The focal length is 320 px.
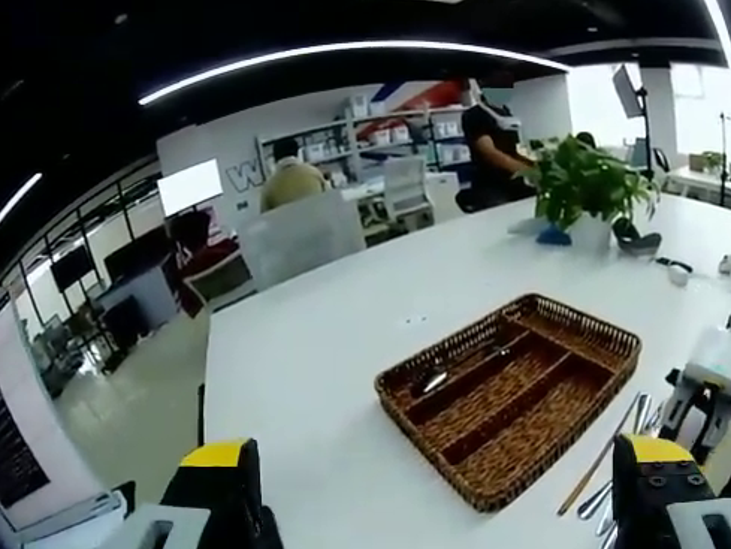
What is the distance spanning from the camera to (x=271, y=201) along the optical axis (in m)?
2.31

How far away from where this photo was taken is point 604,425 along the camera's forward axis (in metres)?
0.29

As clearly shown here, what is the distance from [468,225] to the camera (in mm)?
1247

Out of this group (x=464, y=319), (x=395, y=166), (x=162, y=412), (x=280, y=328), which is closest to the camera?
(x=464, y=319)

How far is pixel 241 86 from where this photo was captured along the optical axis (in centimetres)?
394.9

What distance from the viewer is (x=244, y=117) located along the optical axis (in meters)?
4.42

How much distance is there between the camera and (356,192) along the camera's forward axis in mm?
3330

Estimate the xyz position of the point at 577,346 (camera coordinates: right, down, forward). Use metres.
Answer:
(0.354, 0.116, 0.432)

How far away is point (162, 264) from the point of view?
3.63 meters

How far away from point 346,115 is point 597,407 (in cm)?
536.6

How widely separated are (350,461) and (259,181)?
5017 millimetres

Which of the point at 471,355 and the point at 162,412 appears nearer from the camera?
the point at 471,355

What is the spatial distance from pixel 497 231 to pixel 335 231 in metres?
0.63

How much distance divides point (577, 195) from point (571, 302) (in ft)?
1.06

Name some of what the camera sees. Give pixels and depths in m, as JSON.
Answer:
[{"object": "potted plant", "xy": [585, 186], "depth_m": 0.647}]

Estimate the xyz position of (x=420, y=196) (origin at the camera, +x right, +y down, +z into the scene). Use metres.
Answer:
(0.517, -0.761, 2.972)

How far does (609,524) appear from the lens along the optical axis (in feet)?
0.56

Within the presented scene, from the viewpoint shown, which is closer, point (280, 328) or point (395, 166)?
point (280, 328)
